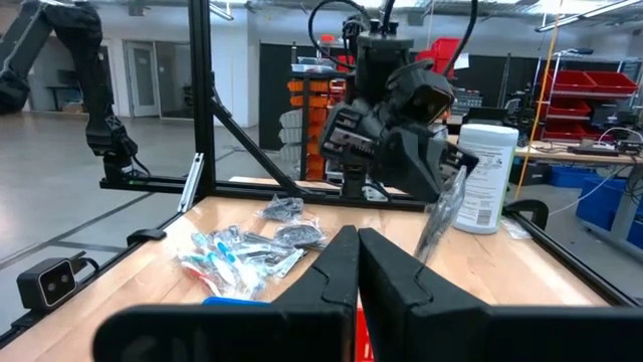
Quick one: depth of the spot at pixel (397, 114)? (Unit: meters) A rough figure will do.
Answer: 0.35
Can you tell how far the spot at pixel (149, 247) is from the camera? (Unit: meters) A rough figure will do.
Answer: 0.54
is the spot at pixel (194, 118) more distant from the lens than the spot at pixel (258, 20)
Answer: No
